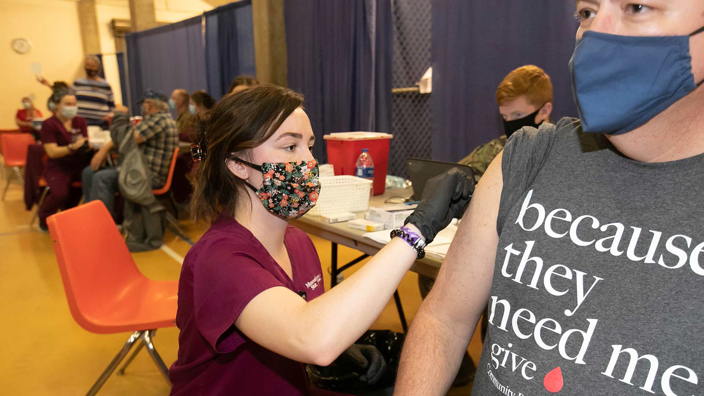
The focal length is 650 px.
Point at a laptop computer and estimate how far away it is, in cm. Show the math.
Position in the image: (429, 172)
Endpoints: (408, 176), (471, 166)
Apparent size = sqrt((471 - 408)**2 + (176 - 166)**2) = 64 px
Actual size ~ 21.6 cm
Distance = focal length * actual size / apparent size = 650 * 21.6 / 64 = 219.4 cm
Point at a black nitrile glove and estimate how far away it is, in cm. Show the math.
Position in the image: (442, 202)
Endpoints: (420, 233), (466, 173)
Apparent size = sqrt((466 - 420)**2 + (233 - 173)**2) = 76 px
Actual size ~ 15.7 cm
Distance = focal length * actual size / apparent size = 650 * 15.7 / 76 = 134.3 cm
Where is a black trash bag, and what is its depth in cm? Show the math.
Position in the image: (351, 377)
Endpoints: (315, 387), (404, 339)
Apparent size = sqrt((404 - 315)**2 + (387 - 339)**2) = 101 px
Actual size ~ 28.7 cm
Distance = focal length * actual size / apparent size = 650 * 28.7 / 101 = 184.7 cm
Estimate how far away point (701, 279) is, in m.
0.993
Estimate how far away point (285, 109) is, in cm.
150.3
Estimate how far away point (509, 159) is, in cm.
118.8
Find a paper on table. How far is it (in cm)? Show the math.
Position in the image: (429, 249)
Endpoints: (363, 235), (451, 241)
Apparent size = sqrt((451 - 363)**2 + (241 - 235)**2) = 88 px
Actual size ~ 25.0 cm
Distance = focal length * actual size / apparent size = 650 * 25.0 / 88 = 184.7 cm
